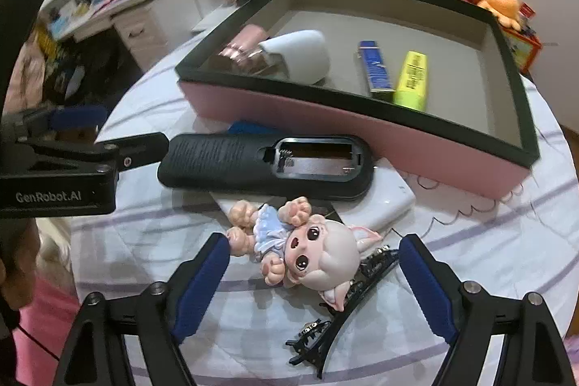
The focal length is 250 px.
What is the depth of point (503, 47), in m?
0.179
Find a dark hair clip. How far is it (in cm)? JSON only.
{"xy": [349, 307], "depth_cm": 12.7}
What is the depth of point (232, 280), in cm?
14.7
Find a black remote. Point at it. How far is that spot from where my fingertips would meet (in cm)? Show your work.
Where the fingertips would meet: at (315, 241), depth ≈ 12.9 cm
Black remote: at (261, 170), depth ≈ 15.0 cm
Ahead = object depth - fingertip depth = 15.0 - 12.9 = 2.1 cm
Right of the fingertips ≈ -3.2 cm
Down from the fingertips ≈ -3.8 cm
Total distance = sqrt(ahead^2 + right^2 + down^2) = sqrt(2.1^2 + (-3.2)^2 + (-3.8)^2) = 5.4 cm
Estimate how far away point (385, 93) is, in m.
0.195
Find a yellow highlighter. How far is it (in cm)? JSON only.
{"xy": [412, 78], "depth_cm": 20.0}
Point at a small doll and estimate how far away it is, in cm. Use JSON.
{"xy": [302, 247], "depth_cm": 12.3}
